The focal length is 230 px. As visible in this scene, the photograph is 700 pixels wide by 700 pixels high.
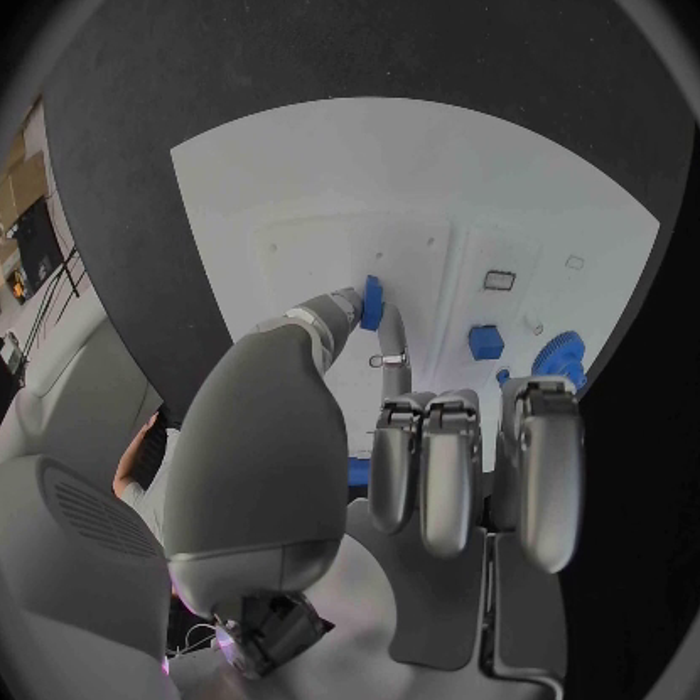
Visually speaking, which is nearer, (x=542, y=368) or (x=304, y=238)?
(x=304, y=238)

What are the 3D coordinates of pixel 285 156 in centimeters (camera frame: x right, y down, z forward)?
(-3.6, -8.5, 10.7)

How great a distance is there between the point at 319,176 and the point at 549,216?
148 mm

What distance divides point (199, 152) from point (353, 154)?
0.092m

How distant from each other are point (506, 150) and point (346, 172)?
0.307 ft

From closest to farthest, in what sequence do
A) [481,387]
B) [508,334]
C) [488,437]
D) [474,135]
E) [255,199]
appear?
[474,135], [255,199], [508,334], [481,387], [488,437]

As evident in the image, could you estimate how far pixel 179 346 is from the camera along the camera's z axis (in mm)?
194

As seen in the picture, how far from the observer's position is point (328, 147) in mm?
104

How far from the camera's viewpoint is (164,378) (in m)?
0.223

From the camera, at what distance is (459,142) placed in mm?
97

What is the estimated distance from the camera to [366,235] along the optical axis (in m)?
0.125

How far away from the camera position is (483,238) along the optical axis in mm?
119

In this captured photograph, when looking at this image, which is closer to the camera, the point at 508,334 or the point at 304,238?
the point at 304,238

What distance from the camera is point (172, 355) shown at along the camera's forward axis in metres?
0.201

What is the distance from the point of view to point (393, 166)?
0.353 ft

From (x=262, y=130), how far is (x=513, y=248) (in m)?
0.159

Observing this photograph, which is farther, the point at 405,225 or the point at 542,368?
the point at 542,368

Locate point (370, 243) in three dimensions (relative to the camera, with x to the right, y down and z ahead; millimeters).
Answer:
(11, -50, 128)

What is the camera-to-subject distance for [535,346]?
0.541 feet

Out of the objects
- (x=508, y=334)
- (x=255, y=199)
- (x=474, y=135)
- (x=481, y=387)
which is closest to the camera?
(x=474, y=135)

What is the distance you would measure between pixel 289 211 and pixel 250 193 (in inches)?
1.01

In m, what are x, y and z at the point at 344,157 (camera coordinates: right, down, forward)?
(-0.004, -0.082, 0.107)

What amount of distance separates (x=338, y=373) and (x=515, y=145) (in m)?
0.182
